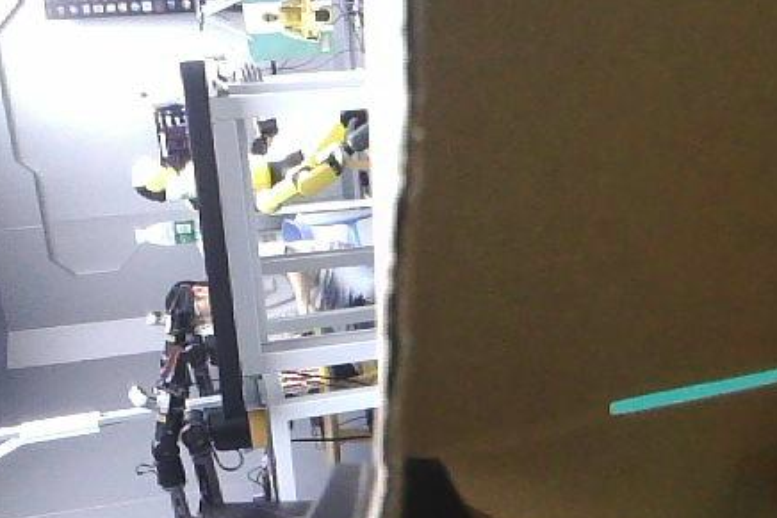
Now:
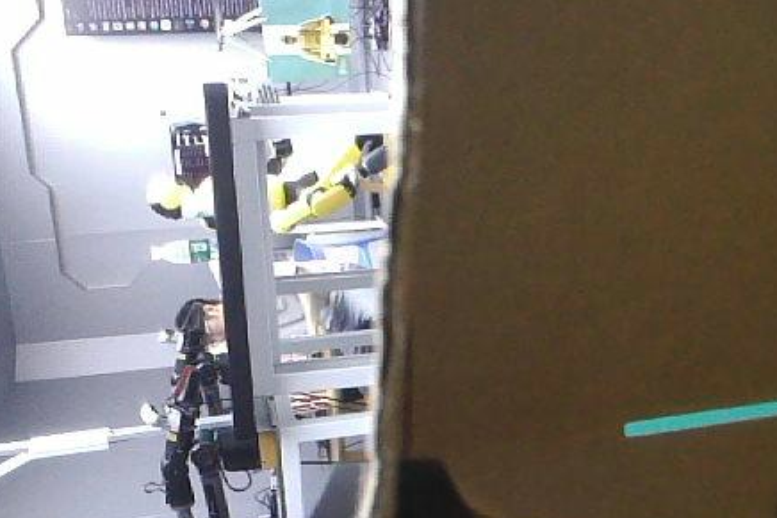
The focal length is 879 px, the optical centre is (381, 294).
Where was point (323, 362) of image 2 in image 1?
[314, 339]
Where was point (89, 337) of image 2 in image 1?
[79, 323]
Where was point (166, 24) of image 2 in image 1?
[147, 5]
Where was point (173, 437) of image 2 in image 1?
[163, 418]
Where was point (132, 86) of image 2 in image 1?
[115, 69]
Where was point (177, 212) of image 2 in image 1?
[162, 195]
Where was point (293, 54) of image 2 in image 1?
[274, 32]
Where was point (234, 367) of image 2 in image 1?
[221, 349]
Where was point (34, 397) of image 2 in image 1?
[24, 384]
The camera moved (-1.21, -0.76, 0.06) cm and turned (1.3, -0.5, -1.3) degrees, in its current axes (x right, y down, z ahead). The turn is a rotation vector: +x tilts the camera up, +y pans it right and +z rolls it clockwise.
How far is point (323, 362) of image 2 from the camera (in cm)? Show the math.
Match in image 1: (314, 339)
Lens distortion: small
With the camera's turn undone = (314, 339) rotated by (-1.3, 0.5, 1.3) degrees = (320, 358)
Parallax in y = 358 - 362 = -4 px, too small to triangulate
Depth by eye ~ 207.1 cm
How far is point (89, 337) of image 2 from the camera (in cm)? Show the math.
Match in image 1: (79, 323)
Lens distortion: small
With the camera's turn undone = (79, 323) rotated by (-1.3, 0.5, 1.3) degrees = (86, 336)
Parallax in x = 86 - 89 = -3 px, too small to triangulate
Depth by eye ~ 536.9 cm
